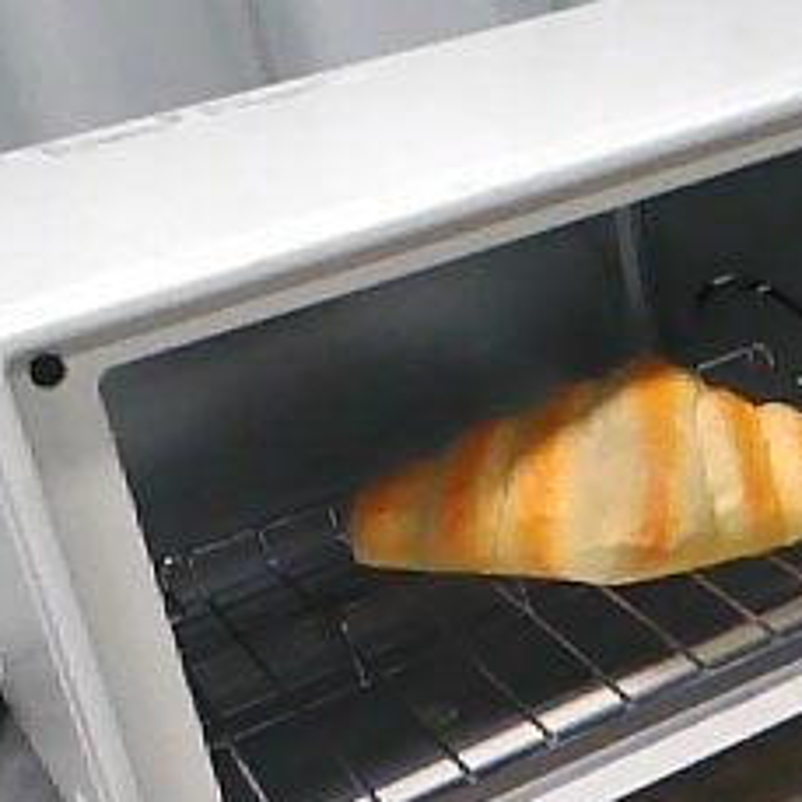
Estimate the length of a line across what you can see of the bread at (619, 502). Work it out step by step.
Real size ≈ 5.8 cm
Opposite edges: (591, 383), (639, 581)
Apparent size = √((639 - 591)² + (581 - 383)²) = 204 px
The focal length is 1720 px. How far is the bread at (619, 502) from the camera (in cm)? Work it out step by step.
Depth = focal length × real size / apparent size = 1720 × 5.8 / 204 = 48.9 cm
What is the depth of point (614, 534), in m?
0.460
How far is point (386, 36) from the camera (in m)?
0.690
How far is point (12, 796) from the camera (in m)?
0.581
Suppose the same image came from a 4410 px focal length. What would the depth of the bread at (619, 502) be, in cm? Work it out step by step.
Depth = focal length × real size / apparent size = 4410 × 5.8 / 204 = 125.4 cm
